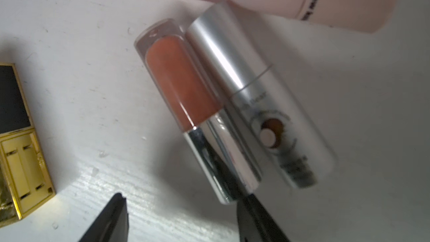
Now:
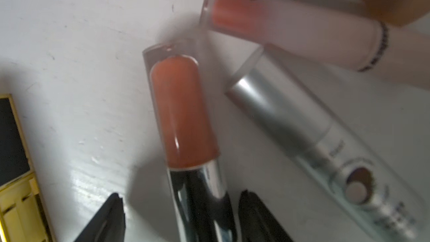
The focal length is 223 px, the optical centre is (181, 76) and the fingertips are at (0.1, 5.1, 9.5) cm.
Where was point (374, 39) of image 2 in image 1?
out of view
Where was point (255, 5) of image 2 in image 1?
out of view
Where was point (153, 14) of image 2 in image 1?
out of view
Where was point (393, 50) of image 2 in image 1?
out of view
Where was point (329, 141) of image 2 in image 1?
[255, 89]
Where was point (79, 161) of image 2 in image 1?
[71, 117]
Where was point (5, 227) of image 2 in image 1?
[8, 166]
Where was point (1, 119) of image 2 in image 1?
[5, 82]
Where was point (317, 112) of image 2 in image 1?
[255, 60]
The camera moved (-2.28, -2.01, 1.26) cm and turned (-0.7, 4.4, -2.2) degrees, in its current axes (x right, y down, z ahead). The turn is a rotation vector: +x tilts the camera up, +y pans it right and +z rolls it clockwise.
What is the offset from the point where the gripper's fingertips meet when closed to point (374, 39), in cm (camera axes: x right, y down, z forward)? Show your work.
Same point in image 1: out of view, so can't triangulate
Depth by eye ≈ 7.8 cm
Right of the camera = (x − centre x) × depth / focal length = (374 − 181) × 7.8 / 223 = 6.8 cm
Down from the camera = (y − centre y) × depth / focal length = (39 − 76) × 7.8 / 223 = -1.3 cm
From the fingertips = (right, down, depth) − fingertips = (6.8, -1.3, 7.8) − (0.1, 5.1, 9.5) = (6.7, -6.4, -1.7) cm
If I closed now, would that point be between the fingertips? no
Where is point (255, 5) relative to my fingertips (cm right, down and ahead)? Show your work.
Same point in image 1: out of view, so can't triangulate
Depth by eye ≈ 8.3 cm
Right of the camera ≈ 2.7 cm
Down from the camera ≈ -2.5 cm
From the fingertips = (right, down, depth) − fingertips = (2.7, -2.5, 8.3) − (0.1, 5.1, 9.5) = (2.6, -7.6, -1.2) cm
If I closed now, would that point be between the fingertips? no
